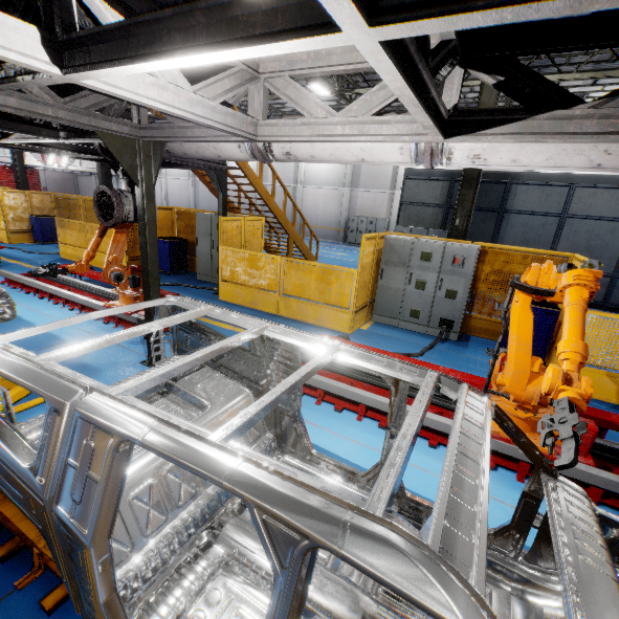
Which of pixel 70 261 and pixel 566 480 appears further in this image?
pixel 70 261

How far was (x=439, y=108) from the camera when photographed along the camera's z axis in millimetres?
2621

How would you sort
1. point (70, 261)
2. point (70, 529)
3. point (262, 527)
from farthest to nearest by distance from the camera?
1. point (70, 261)
2. point (70, 529)
3. point (262, 527)

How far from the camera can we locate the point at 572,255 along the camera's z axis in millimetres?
7099

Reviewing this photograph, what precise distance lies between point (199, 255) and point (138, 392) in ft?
33.2

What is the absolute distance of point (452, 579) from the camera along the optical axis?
3.08 ft

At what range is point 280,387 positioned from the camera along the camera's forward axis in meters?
1.77

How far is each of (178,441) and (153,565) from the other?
139 centimetres

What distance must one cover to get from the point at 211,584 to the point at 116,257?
618cm

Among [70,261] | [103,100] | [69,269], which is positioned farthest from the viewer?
[70,261]

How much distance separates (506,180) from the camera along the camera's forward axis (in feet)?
41.9

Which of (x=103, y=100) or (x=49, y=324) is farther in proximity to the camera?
(x=103, y=100)

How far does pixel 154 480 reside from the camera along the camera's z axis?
2230 mm

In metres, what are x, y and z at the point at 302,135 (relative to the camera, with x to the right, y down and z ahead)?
(-0.08, -1.83, 3.58)

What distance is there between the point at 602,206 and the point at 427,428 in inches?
489

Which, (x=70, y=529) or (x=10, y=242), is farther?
(x=10, y=242)

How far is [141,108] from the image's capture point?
15.0ft

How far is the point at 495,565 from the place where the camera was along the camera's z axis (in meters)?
2.36

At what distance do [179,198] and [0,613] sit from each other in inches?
1418

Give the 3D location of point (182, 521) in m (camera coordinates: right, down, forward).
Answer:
(-0.88, 1.47, 2.28)

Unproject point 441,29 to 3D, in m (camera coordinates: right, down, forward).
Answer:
(0.47, -0.99, 1.21)

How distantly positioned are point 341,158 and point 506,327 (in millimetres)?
2528

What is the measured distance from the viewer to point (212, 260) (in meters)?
11.0
